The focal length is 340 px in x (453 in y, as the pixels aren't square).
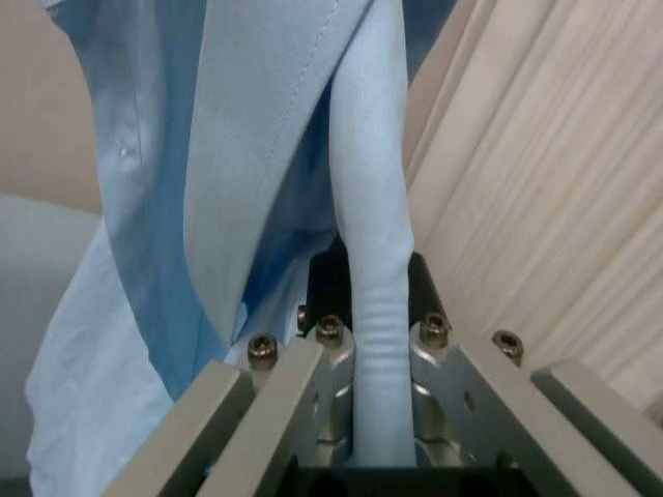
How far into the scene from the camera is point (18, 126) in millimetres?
508

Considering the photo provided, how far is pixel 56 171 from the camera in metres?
0.550

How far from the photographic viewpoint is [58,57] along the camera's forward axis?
0.482 metres

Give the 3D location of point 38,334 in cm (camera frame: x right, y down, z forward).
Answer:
(-44.8, 9.8, 52.0)

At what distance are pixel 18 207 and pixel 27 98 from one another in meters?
0.127

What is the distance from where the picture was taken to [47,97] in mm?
500

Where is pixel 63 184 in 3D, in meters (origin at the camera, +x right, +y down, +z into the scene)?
(-0.444, -0.083, 0.563)

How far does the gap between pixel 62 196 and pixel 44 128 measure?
0.293 ft

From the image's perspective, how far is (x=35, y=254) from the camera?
0.505 metres

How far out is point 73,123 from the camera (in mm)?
524

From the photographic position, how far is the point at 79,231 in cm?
54.8

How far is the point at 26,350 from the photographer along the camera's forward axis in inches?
20.66

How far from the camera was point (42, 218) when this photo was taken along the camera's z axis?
1.740ft

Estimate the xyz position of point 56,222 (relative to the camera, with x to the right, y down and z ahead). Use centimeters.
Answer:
(-43.6, -3.4, 53.9)
